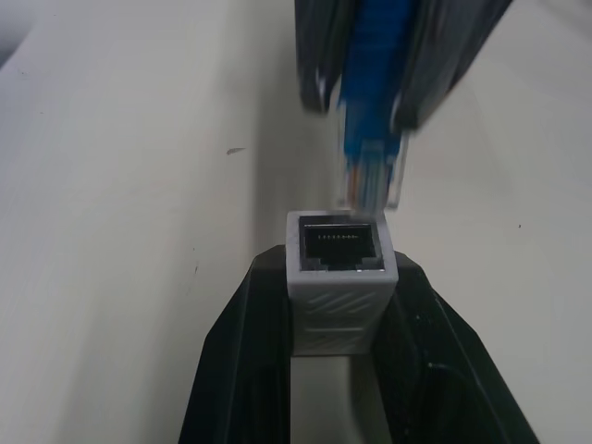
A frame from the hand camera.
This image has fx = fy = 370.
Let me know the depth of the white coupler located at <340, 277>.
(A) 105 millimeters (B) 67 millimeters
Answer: (B) 67 millimeters
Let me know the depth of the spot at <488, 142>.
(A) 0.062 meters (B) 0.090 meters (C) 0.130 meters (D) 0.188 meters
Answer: (C) 0.130 meters
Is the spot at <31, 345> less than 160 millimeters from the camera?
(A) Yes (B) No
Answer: (A) Yes
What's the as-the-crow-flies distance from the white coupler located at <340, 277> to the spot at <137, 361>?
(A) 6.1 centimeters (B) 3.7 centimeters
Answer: (A) 6.1 centimeters
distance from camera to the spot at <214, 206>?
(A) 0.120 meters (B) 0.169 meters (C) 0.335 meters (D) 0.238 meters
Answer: (A) 0.120 meters
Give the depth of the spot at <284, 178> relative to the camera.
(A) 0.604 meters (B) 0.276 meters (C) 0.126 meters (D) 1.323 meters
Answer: (C) 0.126 meters
